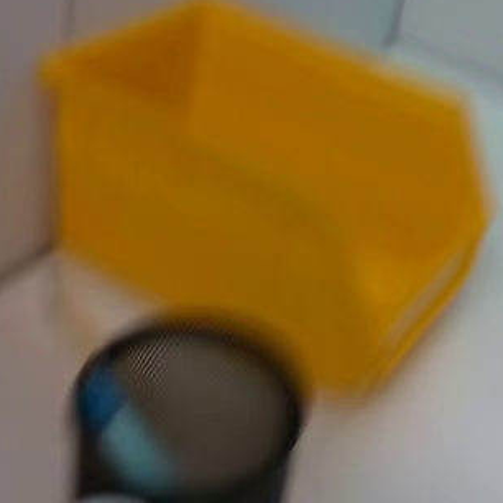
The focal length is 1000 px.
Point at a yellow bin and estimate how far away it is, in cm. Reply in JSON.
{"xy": [257, 175], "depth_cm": 46.9}
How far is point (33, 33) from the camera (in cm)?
49.4
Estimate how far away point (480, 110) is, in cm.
78.7
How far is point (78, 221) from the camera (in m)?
0.560
